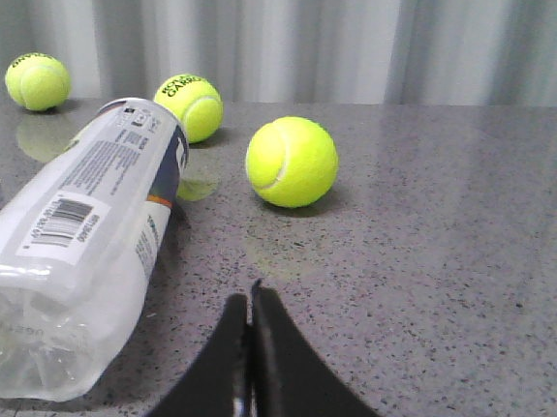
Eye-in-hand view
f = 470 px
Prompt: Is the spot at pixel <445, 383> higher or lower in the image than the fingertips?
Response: The spot at pixel <445, 383> is lower in the image.

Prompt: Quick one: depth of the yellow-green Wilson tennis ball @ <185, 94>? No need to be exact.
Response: Depth: 42 centimeters.

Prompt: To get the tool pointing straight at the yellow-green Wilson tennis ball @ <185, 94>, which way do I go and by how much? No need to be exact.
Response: Just 5 centimeters left and 1 centimeter up.

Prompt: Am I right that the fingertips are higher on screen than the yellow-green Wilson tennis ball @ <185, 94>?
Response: No.

